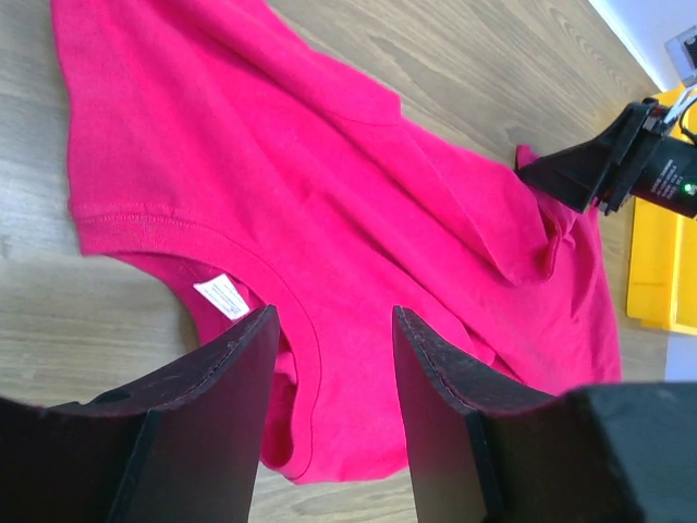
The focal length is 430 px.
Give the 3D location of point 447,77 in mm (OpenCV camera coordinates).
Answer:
(87, -172, 385)

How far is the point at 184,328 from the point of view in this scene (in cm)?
25.0

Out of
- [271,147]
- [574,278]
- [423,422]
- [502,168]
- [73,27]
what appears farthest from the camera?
[574,278]

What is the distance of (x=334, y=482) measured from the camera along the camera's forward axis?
318 millimetres

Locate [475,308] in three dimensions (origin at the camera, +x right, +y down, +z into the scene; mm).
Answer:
(119, 40, 409)

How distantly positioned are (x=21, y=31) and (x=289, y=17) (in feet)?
0.507

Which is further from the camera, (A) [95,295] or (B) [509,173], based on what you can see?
(B) [509,173]

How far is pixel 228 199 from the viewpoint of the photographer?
0.248 meters

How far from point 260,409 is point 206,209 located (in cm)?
14.8

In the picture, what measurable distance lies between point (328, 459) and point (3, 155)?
254 mm

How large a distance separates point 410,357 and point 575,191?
0.374 meters

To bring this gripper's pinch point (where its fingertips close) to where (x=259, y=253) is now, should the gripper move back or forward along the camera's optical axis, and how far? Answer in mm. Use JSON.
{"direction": "forward", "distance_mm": 112}

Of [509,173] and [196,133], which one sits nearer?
[196,133]

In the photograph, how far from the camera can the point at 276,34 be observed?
262mm

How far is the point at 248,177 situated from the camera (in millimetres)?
252

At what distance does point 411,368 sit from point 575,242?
1.638 ft

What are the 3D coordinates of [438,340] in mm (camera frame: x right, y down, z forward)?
(22, 18, 108)

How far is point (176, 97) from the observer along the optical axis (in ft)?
0.767

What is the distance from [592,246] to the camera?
1.735 feet

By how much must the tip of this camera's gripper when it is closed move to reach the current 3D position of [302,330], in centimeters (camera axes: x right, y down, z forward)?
(-2.6, 2.4, 12.5)

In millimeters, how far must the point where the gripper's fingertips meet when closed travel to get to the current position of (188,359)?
62

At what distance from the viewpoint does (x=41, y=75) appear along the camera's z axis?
207mm

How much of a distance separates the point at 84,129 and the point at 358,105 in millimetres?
168

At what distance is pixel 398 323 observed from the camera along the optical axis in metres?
0.131

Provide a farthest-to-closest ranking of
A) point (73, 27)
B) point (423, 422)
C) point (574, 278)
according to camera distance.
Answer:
point (574, 278)
point (73, 27)
point (423, 422)

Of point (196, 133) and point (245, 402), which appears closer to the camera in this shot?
point (245, 402)

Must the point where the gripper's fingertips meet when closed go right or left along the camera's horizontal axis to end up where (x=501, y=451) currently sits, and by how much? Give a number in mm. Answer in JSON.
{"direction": "right", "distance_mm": 24}
